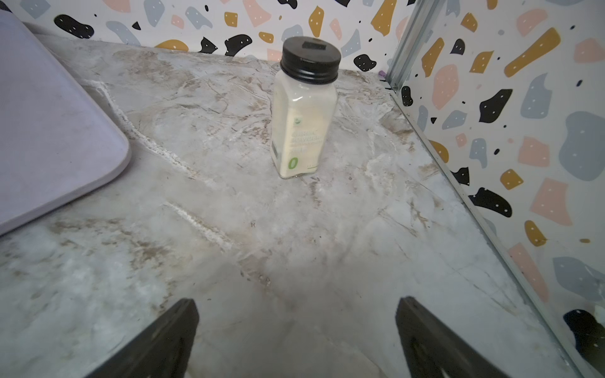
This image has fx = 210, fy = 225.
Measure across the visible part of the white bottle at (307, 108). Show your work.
Real size: about 5.1 cm
Edge pixels: (272, 105), (334, 111)
Apparent size = sqrt((334 - 272)^2 + (111 - 105)^2) = 62 px
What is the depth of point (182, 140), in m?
0.224
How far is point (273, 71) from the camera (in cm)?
34.3
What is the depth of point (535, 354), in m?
0.153
